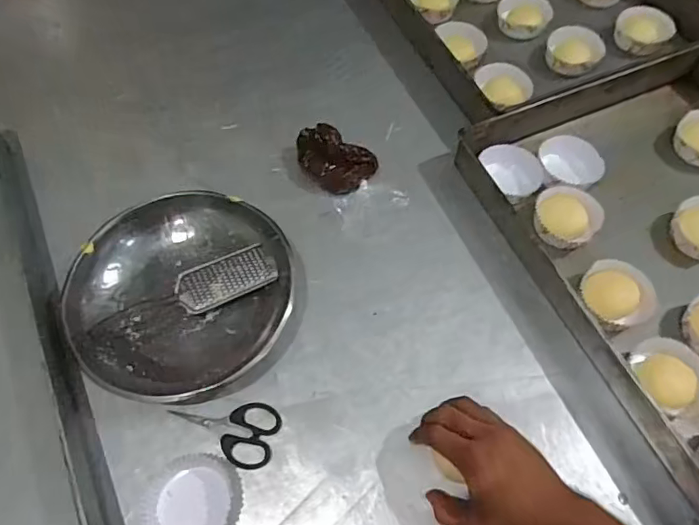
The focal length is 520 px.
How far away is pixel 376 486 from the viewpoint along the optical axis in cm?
50.9

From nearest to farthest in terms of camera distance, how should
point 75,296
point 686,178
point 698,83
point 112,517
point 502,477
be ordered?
1. point 502,477
2. point 112,517
3. point 75,296
4. point 686,178
5. point 698,83

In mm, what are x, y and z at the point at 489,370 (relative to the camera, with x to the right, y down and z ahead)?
(152, 117, 565)

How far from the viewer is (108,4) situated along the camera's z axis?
0.762 meters

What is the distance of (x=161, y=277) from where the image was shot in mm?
608

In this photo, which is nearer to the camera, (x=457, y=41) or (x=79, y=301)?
(x=79, y=301)

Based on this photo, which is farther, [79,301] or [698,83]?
[698,83]

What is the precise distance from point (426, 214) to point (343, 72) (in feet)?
0.842

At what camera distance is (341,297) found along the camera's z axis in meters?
0.599

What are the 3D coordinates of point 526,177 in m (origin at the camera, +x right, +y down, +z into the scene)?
(0.225, -0.108, 0.663)

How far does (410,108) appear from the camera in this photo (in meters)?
0.731

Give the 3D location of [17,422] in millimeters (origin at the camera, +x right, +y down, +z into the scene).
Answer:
(-345, 166, 542)

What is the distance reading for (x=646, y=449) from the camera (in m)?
0.523

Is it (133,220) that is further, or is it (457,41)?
(457,41)

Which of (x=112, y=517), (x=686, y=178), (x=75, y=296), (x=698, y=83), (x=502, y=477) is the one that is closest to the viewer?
(x=502, y=477)

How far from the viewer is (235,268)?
0.603 meters

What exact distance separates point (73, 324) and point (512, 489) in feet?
1.474

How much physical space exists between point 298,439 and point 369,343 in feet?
0.415

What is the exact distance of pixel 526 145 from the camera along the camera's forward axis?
67.4cm

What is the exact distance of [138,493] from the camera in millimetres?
497

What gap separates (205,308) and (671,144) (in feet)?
2.072

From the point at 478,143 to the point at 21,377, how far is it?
1.945 ft

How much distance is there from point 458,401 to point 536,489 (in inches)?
3.91
